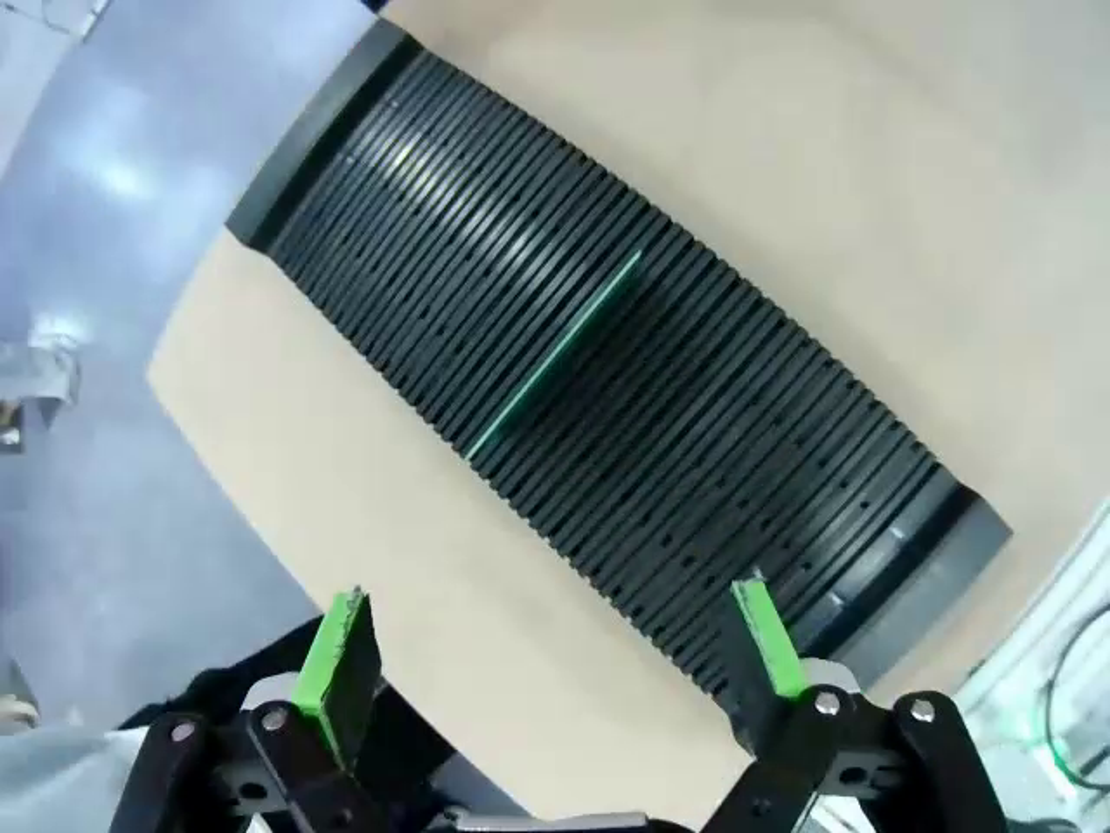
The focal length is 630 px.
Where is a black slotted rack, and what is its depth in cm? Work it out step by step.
Pixel: (699, 450)
Endpoints: (497, 490), (715, 257)
Apparent span = √((715 − 497)² + (490 − 257)²) = 319 px
True span ≈ 17.5 cm
Depth = focal length × true span ÷ apparent span = 630 × 17.5 ÷ 319 = 34.6 cm
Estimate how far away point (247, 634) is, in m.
1.514
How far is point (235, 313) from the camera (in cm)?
42.9
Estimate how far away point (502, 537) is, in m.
0.367
